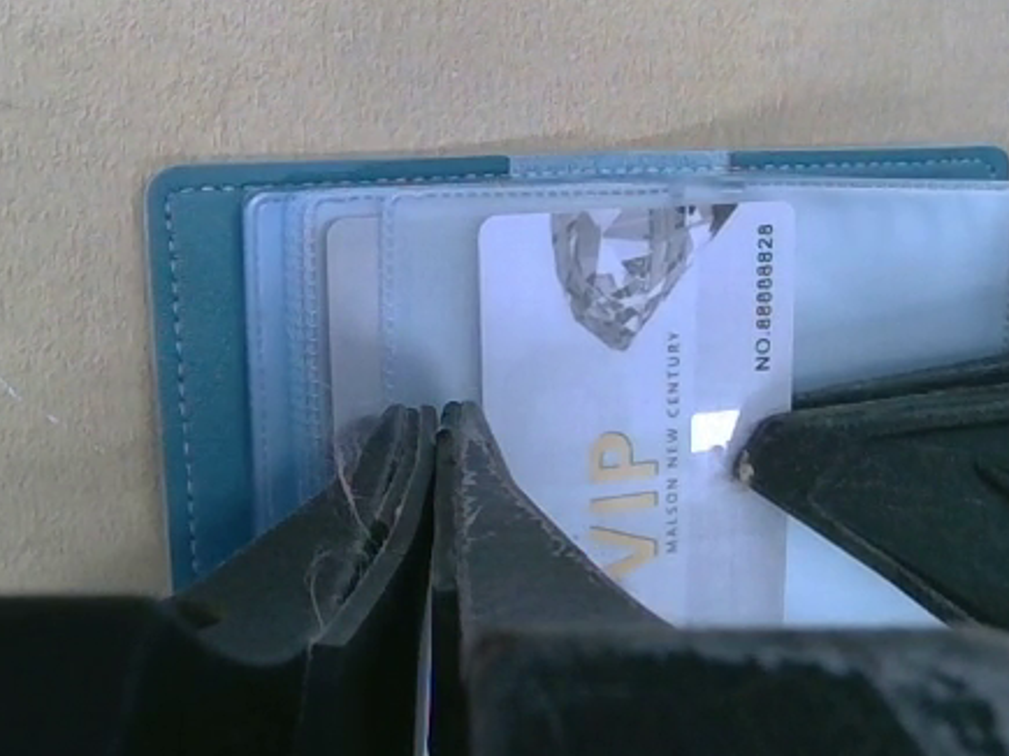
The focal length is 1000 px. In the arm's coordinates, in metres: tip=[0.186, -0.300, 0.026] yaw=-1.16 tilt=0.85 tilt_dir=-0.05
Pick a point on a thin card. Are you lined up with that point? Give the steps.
Thin card: pixel (634, 295)
Where the gripper would land, going straight down: (391, 401)
Offset right in the image ≈ 0.033 m
Offset up in the image ≈ 0.018 m
Image right, in the arm's axes = (cos(yaw), sin(yaw)) = (cos(-1.16), sin(-1.16)) = (0.399, -0.917)
Image up, in the arm's axes = (-sin(yaw), cos(yaw)) = (0.917, 0.399)
Move = offset right × image right + offset up × image up = 0.033 × (0.399, -0.917) + 0.018 × (0.917, 0.399) = (0.030, -0.023) m
New position = tip + move = (0.186, -0.300) + (0.030, -0.023) = (0.216, -0.323) m
Distance to move = √(0.030² + (-0.023)²) = 0.038 m
Lined up (within 0.02 m)? 0.038 ≥ 0.02, so no
